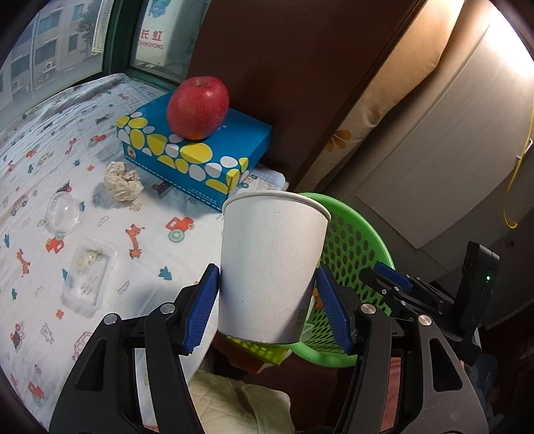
For the white paper cup, the width is six centimetres.
Of the blue tissue box and the white paper cup, nearest the camera position is the white paper cup.
From the white paper cup seen at (x=272, y=267) to the blue tissue box seen at (x=197, y=157) it is nineteen centimetres.
